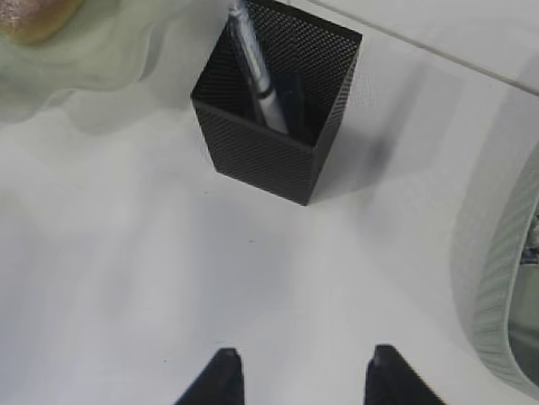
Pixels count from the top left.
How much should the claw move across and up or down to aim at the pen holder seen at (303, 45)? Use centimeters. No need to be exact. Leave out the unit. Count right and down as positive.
(+1, -5)

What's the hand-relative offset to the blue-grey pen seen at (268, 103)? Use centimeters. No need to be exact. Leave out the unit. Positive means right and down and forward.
(-2, -2, +23)

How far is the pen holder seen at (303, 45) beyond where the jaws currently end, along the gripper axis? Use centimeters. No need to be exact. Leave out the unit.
25

